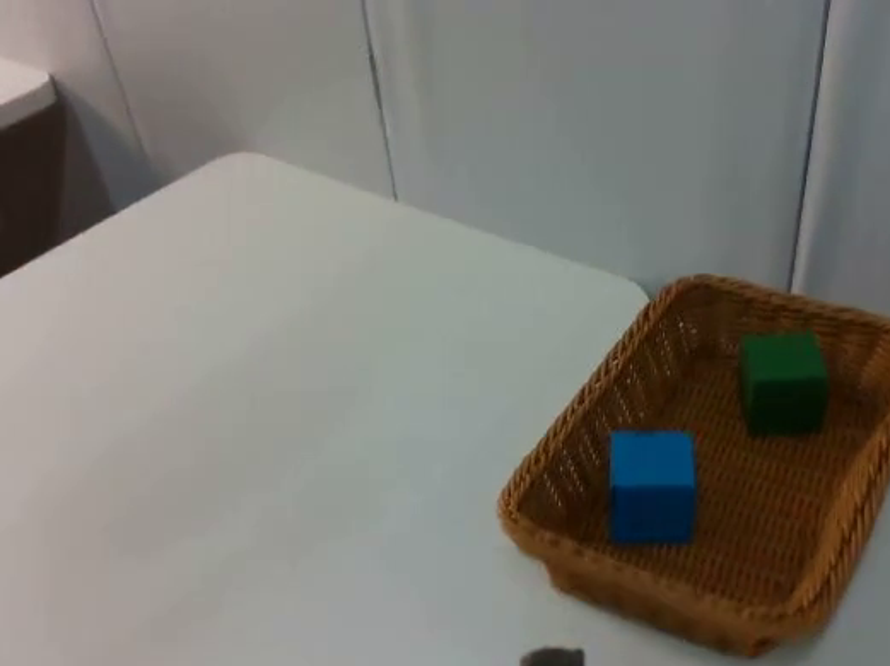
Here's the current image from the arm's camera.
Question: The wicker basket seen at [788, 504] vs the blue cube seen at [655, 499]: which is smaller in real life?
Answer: The blue cube.

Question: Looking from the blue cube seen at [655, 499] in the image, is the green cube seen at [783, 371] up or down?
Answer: Up.

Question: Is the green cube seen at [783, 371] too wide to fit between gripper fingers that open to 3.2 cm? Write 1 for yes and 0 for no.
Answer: 1

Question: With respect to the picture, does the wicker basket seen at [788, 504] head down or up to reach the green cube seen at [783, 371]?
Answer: Up.

